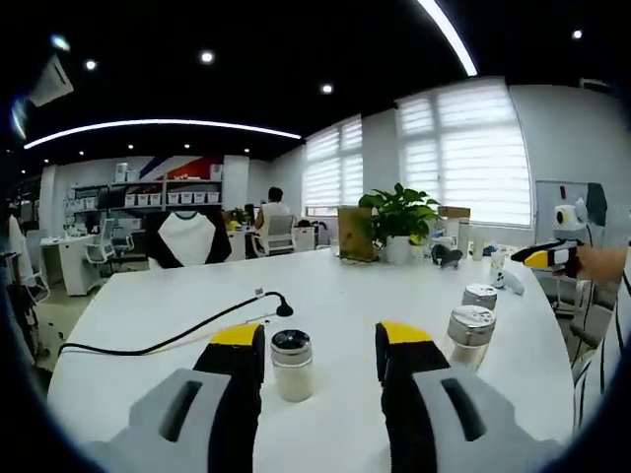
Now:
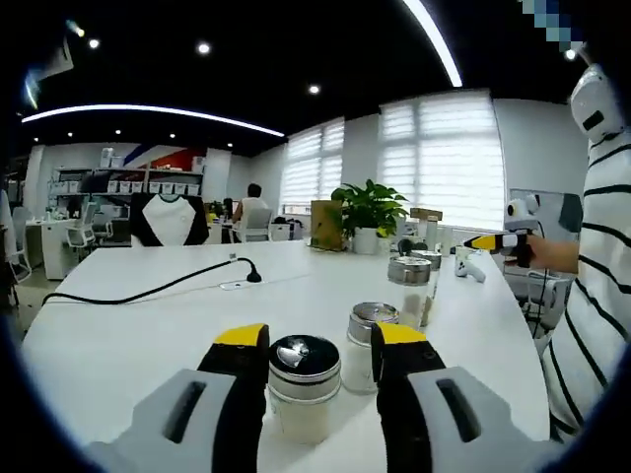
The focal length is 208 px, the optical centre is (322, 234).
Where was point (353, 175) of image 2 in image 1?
[375, 174]
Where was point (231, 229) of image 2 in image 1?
[254, 235]
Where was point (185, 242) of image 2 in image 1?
[207, 261]
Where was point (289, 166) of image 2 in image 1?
[309, 167]
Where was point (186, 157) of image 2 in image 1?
[203, 165]
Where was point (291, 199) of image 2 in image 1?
[313, 201]
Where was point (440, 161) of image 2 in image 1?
[462, 154]
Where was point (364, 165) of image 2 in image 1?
[385, 162]
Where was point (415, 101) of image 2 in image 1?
[431, 93]
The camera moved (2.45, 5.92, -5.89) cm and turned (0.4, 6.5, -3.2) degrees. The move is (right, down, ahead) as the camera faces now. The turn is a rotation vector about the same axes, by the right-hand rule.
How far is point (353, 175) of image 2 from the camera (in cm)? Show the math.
In image 1: (375, 174)
Lens distortion: small
Corrected for the turn = (375, 174) rotated by (-0.4, -6.5, 3.2) degrees = (354, 179)
Parallax in y = 179 - 175 = 4 px, too small to triangulate
Estimated depth ≈ 297.1 cm
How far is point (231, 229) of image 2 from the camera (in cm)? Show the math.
In image 1: (254, 235)
Lens distortion: too large to triangulate
Estimated depth ≈ 277.0 cm
